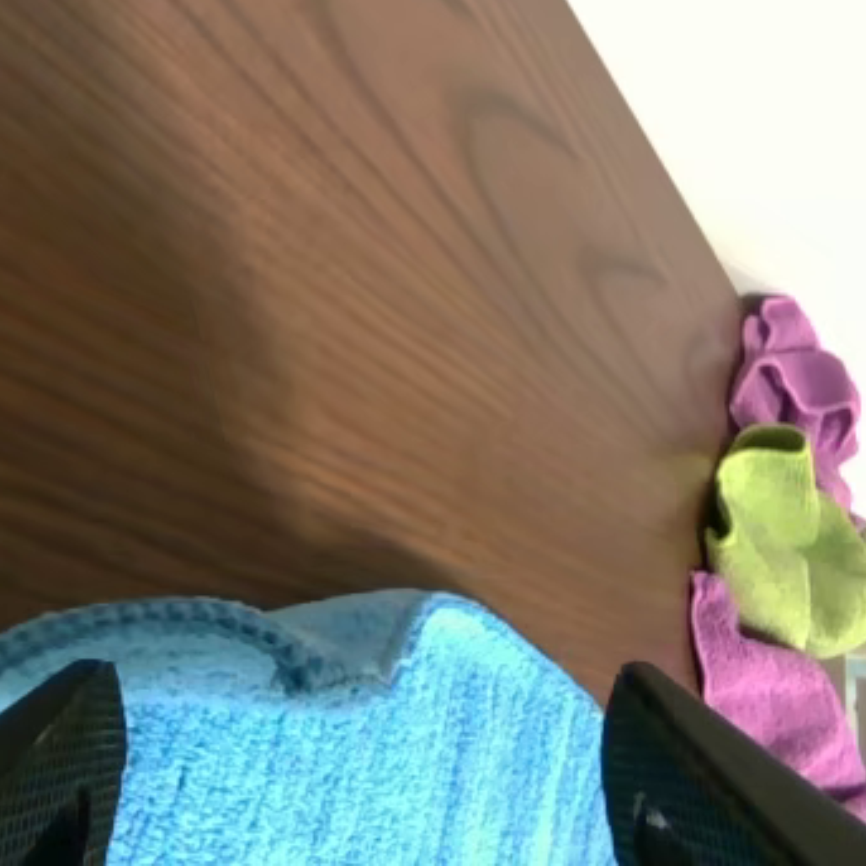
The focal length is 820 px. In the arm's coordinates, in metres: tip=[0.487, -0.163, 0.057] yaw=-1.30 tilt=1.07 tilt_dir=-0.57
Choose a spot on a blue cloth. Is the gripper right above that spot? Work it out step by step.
Blue cloth: at (359, 730)
Going straight down, the gripper lands at: (50, 659)
Error right in the picture ≈ 0.084 m
Error up in the picture ≈ -0.023 m
Picture right, in the arm's axes = (cos(yaw), sin(yaw)) = (cos(-1.30), sin(-1.30)) = (0.267, -0.964)
Picture up, in the arm's axes = (-sin(yaw), cos(yaw)) = (0.964, 0.267)
Move = error right × picture right + error up × picture up = 0.084 × (0.267, -0.964) + (-0.023) × (0.964, 0.267) = (0.000, -0.087) m
New position = tip + move = (0.487, -0.163) + (0.000, -0.087) = (0.487, -0.250) m
Distance to move = √(0.000² + (-0.087)²) = 0.087 m
Lined up (within 0.02 m)? 0.087 ≥ 0.02, so no
